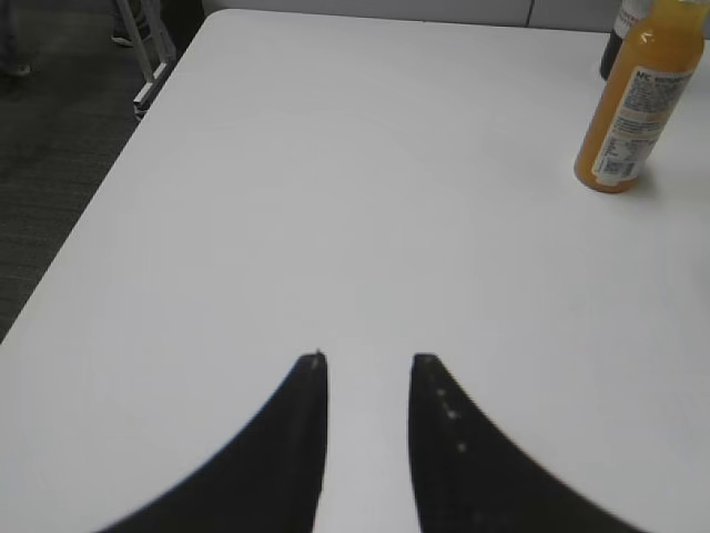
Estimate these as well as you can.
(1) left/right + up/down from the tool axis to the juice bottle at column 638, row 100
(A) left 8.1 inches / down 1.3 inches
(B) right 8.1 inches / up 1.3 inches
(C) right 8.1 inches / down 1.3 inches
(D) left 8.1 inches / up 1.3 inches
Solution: B
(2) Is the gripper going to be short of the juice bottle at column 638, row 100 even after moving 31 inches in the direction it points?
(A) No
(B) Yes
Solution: A
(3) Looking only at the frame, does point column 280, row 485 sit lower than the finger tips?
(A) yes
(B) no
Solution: A
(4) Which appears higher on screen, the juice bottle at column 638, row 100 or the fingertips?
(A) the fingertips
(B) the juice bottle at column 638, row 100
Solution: B
